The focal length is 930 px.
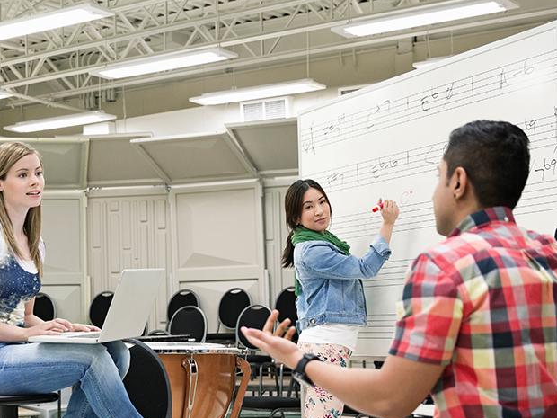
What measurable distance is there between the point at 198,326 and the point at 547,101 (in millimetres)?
5831

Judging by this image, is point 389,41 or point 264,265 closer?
point 264,265

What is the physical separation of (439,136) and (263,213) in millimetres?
6360

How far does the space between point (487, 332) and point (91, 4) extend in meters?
8.16

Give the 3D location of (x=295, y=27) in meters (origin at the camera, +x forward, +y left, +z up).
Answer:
(13.13, -0.23, 2.53)

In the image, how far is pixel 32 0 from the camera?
12671mm

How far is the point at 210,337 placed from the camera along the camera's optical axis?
10.0 metres

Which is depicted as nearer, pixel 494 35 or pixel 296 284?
pixel 296 284

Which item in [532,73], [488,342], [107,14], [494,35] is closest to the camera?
[488,342]

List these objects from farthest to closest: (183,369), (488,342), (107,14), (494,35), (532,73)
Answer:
1. (494,35)
2. (107,14)
3. (183,369)
4. (532,73)
5. (488,342)

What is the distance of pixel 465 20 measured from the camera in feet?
39.4

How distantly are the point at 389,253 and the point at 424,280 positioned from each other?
236 cm

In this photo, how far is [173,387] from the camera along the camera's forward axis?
4.13m

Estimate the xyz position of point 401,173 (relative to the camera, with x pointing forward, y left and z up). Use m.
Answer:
(4.14, -0.54, 0.16)

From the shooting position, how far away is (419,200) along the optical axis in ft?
13.2

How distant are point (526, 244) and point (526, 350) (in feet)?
0.66

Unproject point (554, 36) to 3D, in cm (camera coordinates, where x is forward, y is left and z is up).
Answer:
(338, -99, 62)

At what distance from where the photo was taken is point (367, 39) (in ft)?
40.7

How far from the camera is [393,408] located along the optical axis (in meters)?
1.68

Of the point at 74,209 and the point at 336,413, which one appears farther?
the point at 74,209

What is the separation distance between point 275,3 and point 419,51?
2771 mm

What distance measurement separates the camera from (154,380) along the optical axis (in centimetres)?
352

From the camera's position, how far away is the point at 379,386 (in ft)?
5.48
